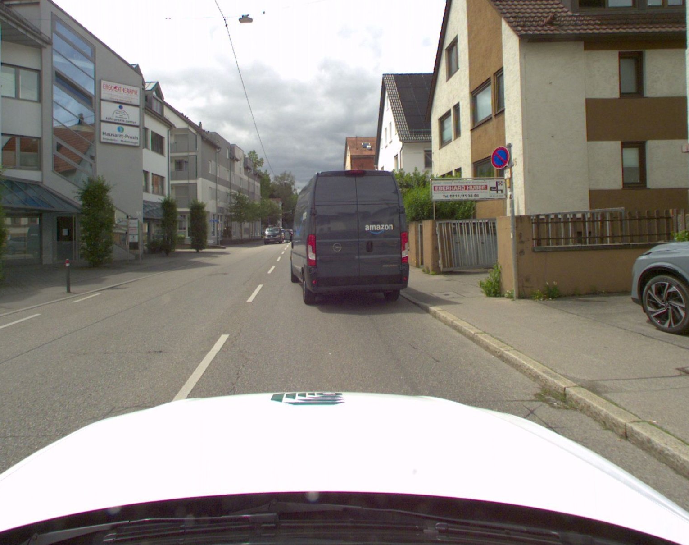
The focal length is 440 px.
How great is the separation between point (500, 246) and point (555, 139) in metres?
7.02

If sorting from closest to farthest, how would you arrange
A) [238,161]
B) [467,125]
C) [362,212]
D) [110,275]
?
[362,212]
[110,275]
[467,125]
[238,161]

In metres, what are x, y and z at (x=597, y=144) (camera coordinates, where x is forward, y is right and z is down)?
(14.30, 7.89, -4.05)

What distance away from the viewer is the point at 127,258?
20163mm

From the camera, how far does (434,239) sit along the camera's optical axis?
13.9 m

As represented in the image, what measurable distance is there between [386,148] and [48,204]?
79.6ft

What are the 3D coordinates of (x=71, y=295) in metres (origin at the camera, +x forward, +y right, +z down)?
(10.78, -7.11, 0.58)

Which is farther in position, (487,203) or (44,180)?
(44,180)

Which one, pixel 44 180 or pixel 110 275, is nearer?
pixel 110 275

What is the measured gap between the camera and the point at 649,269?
6187mm

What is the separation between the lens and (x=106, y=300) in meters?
9.95

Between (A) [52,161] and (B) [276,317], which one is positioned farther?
(A) [52,161]

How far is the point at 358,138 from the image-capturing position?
196 feet

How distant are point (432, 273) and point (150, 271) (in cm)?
1117

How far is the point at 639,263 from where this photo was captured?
626cm

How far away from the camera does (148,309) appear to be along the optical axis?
8.79m

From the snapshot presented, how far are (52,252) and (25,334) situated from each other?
612 inches

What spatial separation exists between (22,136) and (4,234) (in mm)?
9744

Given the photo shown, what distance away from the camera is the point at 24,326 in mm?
7312

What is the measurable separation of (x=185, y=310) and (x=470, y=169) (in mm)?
13488

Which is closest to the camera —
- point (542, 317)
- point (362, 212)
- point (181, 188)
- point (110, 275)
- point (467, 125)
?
point (542, 317)

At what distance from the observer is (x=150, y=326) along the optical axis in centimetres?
711

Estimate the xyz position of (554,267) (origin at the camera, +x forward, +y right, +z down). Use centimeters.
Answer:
(862, 384, -13)
